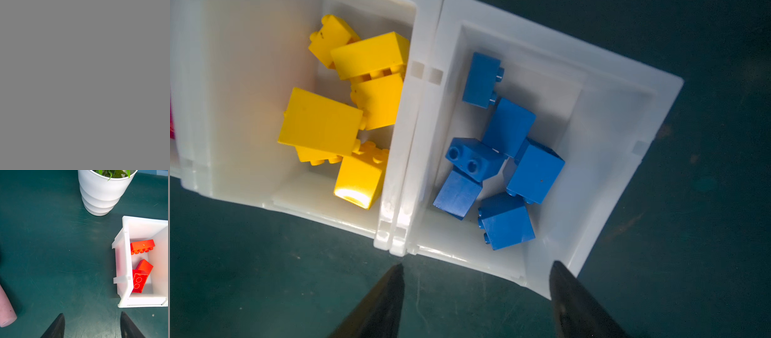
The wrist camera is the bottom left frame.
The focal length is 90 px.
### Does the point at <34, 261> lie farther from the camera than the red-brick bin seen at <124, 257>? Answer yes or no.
Yes.

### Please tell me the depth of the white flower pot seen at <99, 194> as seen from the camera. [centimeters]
21.2

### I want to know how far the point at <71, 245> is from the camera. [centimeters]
25.8

